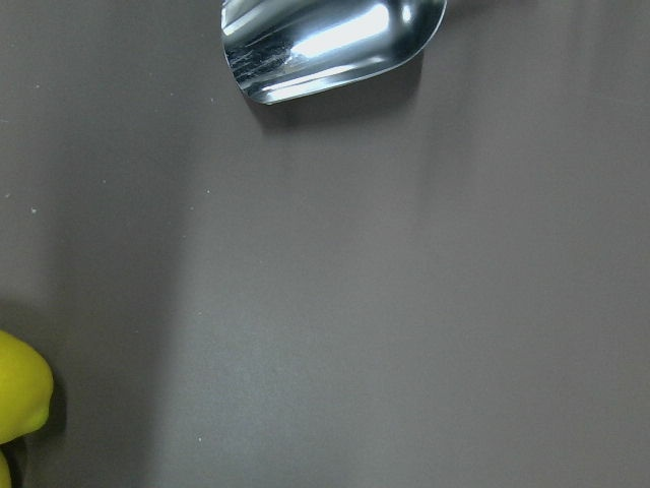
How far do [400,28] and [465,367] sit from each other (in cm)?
24.6

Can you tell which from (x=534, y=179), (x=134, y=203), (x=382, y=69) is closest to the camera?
(x=382, y=69)

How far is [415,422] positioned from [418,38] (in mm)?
273

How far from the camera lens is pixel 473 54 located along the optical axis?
1.103 ft

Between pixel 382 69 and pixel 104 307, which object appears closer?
pixel 382 69

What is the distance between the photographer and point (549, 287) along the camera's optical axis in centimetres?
35.7

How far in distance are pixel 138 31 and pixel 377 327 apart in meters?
0.266

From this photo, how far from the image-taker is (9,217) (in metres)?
0.321

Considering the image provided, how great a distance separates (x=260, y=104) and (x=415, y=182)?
124 millimetres

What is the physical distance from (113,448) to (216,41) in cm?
30.0

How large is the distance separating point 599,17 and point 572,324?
9.00 inches

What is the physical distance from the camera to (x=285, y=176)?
1.093 feet

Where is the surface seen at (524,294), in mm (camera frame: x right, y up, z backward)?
(150, -39, -356)

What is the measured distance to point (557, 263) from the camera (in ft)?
1.168

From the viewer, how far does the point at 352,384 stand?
35.2 cm

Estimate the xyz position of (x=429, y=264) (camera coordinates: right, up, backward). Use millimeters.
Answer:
(76, -17, -348)

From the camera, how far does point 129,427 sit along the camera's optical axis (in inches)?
13.44

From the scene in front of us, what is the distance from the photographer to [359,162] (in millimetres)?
336

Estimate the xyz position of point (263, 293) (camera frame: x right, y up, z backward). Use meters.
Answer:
(-0.045, -0.037, -0.340)

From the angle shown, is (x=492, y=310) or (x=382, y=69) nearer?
(x=382, y=69)

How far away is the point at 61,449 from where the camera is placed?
1.111 feet

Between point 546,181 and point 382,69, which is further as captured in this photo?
point 546,181

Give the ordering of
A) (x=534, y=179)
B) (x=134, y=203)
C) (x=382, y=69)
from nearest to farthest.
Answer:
(x=382, y=69) < (x=134, y=203) < (x=534, y=179)
